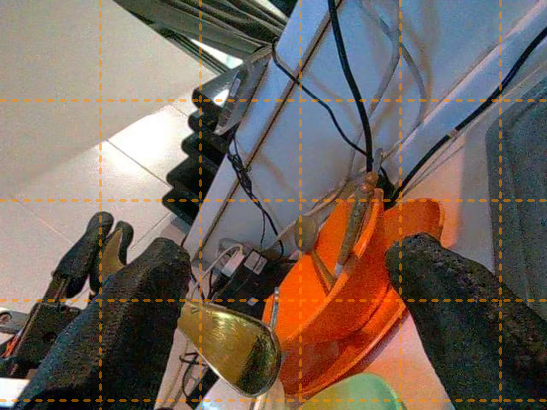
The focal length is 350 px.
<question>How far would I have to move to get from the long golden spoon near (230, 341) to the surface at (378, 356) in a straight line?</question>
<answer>4 inches</answer>
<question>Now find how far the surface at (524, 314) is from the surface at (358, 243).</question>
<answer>8 inches</answer>
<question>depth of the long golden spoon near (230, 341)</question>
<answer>8 inches</answer>
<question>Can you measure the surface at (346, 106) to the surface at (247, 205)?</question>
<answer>10 inches</answer>
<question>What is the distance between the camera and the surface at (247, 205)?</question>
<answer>24 inches</answer>
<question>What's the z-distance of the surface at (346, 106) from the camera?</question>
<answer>17 inches</answer>
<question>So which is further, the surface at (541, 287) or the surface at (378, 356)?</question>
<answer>the surface at (378, 356)</answer>
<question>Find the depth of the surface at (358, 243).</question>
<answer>10 inches</answer>
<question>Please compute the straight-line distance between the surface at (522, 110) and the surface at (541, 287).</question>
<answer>7 inches</answer>
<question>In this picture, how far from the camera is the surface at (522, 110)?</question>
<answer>11 inches</answer>
